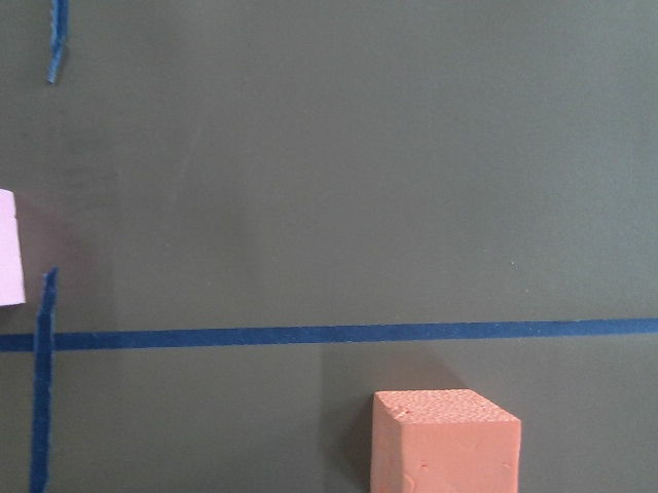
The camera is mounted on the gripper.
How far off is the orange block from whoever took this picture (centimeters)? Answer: 21.8 cm
